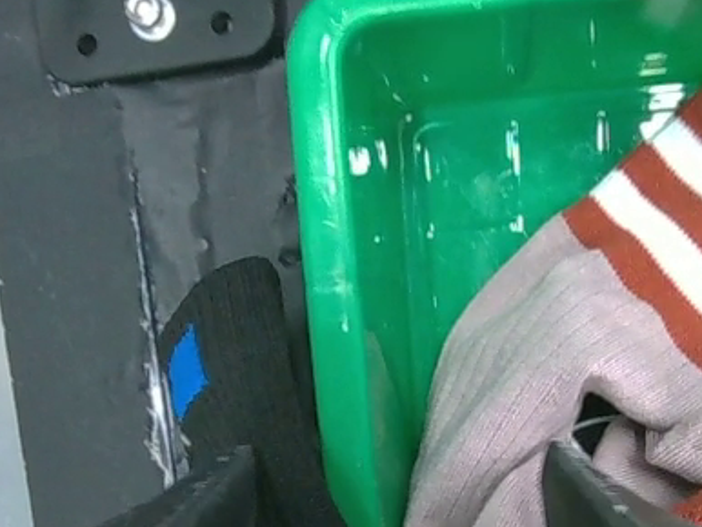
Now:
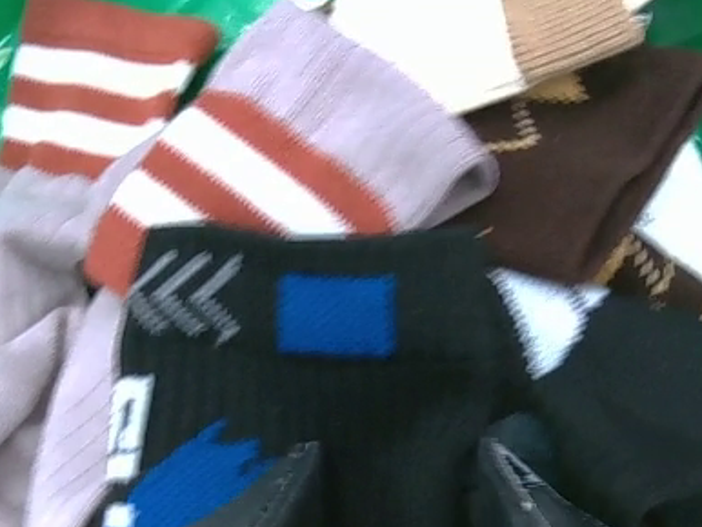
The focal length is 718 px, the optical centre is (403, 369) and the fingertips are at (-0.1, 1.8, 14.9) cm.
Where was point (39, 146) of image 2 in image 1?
[625, 238]
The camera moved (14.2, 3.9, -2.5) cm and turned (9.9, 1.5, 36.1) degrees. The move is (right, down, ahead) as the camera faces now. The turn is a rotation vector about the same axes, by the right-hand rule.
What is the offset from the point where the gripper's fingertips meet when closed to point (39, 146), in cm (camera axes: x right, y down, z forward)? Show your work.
Same point in image 1: (625, 238)
Lens distortion: small
Corrected for the turn = (625, 238) rotated by (-9.9, -1.5, -36.1) degrees = (521, 260)
Disparity in x = 521 - 39 = 482 px
Pixels from centre = 521 - 403 = 118 px
Depth = (focal length * move right - pixels from centre * move ahead) / disparity = (718 * 14.2 - 118 * (-2.5)) / 482 = (10195.6 - (-295)) / 482 = 10490.6 / 482 = 21.8 cm
Right of the camera ~ -11.2 cm
Down from the camera ~ -6.9 cm
From the fingertips = (right, down, depth) - fingertips = (-11.2, -6.9, 21.8) - (-0.1, 1.8, 14.9) = (-11.1, -8.7, 6.9) cm
Would the fingertips close on that exact spot? no
